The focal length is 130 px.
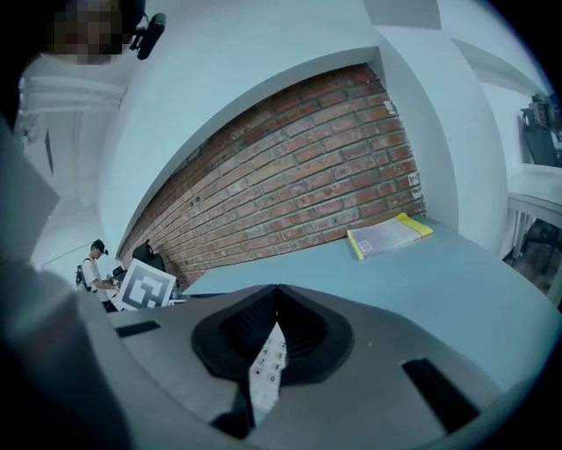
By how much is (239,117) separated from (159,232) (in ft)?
3.74

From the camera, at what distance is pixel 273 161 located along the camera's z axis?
528mm

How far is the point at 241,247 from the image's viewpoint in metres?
0.70

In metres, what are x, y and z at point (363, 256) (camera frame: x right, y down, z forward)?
(0.249, 0.104, 0.353)

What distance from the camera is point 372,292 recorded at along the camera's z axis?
24.6 cm

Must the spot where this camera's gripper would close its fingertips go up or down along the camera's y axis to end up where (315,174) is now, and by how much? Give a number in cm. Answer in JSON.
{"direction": "up", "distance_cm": 23.9}

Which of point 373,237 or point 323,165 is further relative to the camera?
point 323,165

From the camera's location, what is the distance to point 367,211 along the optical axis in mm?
480

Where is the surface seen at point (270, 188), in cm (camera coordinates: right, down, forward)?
(-4.7, -14.4, 56.6)

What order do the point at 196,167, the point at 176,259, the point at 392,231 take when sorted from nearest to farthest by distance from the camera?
the point at 392,231, the point at 196,167, the point at 176,259

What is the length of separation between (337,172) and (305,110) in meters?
0.28

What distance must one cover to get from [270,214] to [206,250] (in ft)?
1.72

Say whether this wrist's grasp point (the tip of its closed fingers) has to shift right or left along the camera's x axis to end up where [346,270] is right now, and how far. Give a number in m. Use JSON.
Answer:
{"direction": "right", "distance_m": 0.200}

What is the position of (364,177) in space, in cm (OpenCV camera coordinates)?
(32.5, -16.8, 45.0)

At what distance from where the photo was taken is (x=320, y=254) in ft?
1.64

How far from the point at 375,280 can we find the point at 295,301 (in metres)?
0.31

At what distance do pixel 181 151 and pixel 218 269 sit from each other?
0.69 meters

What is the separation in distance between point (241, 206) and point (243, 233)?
5.57 inches

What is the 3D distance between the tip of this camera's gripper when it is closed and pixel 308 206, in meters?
0.47

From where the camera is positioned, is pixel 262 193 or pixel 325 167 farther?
pixel 262 193

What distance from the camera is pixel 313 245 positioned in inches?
22.92

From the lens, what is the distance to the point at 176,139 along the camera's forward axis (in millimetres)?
472

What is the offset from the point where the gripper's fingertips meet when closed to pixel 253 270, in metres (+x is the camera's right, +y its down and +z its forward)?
(-0.121, 0.175, 0.488)

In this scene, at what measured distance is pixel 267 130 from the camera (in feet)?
1.62

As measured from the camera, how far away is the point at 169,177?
25.88 inches

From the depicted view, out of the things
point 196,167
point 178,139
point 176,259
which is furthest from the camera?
point 176,259
